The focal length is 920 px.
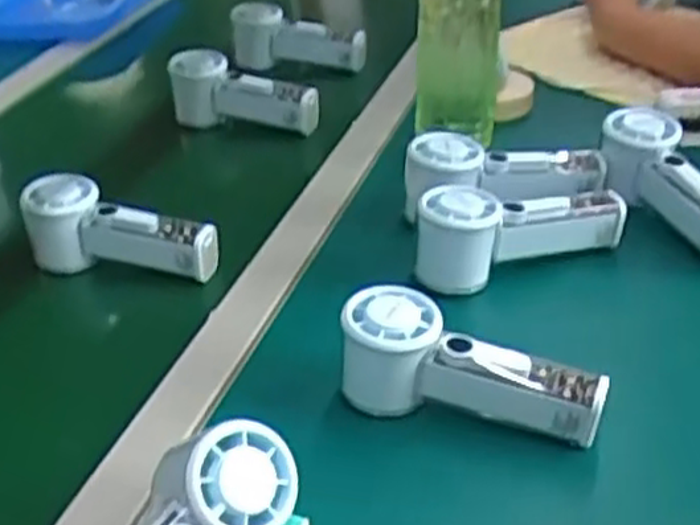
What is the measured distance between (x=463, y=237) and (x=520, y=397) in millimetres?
142

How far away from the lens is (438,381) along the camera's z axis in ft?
1.72

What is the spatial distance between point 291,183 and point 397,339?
1.613 feet

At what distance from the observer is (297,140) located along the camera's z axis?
918mm

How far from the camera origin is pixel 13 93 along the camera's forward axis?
1.24m

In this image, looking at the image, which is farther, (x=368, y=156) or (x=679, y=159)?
(x=368, y=156)

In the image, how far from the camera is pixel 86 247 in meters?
0.69

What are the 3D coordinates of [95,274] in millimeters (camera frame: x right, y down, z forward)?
(-196, 9, 703)

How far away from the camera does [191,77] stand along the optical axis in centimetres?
91.0

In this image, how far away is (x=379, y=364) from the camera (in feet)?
1.69

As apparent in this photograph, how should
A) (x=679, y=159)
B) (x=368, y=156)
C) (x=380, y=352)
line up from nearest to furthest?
1. (x=380, y=352)
2. (x=679, y=159)
3. (x=368, y=156)

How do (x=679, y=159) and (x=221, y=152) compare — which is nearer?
(x=679, y=159)

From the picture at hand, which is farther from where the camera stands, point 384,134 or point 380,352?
point 384,134

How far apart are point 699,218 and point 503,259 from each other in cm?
14.1

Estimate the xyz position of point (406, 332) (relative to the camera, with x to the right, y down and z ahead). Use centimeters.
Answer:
(3.1, 4.0, 51.5)

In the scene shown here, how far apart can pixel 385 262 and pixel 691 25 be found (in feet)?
1.69

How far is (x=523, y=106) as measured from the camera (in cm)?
91.9

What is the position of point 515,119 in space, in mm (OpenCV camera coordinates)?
(157, -134, 909)

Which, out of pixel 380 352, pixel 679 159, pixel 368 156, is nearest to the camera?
pixel 380 352

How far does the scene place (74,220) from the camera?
2.247 ft

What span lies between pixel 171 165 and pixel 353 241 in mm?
400

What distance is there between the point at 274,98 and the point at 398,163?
0.17m

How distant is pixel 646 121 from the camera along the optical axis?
2.378 feet
